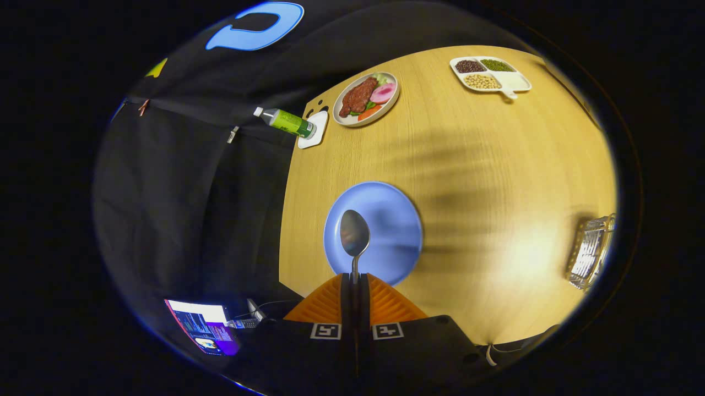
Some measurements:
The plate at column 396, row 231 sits 28.4 cm from the camera.
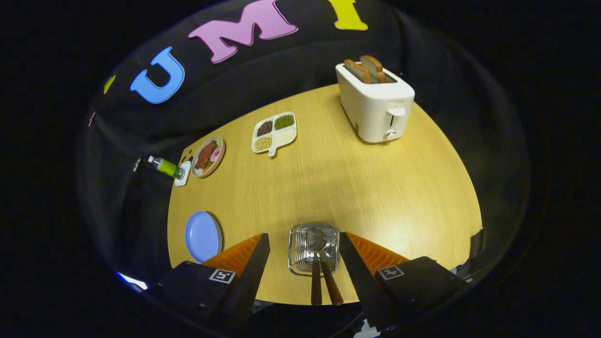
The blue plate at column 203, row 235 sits 39.0 cm from the camera.
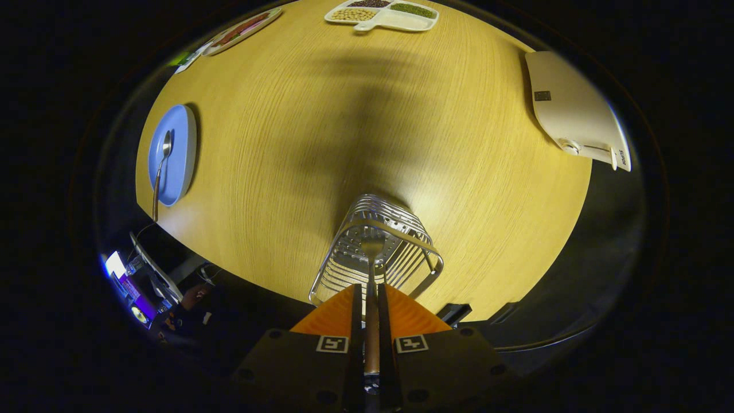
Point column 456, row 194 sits 19.9 cm from the camera.
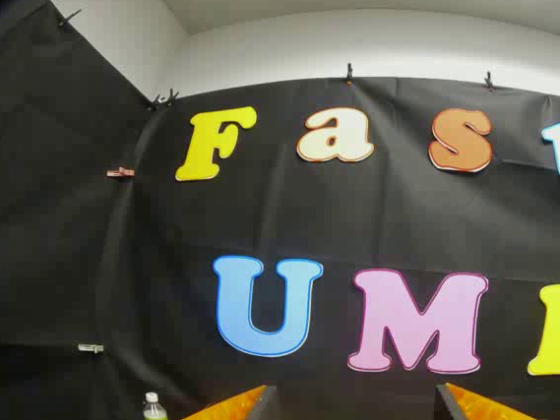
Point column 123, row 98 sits 108.3 cm from the camera.
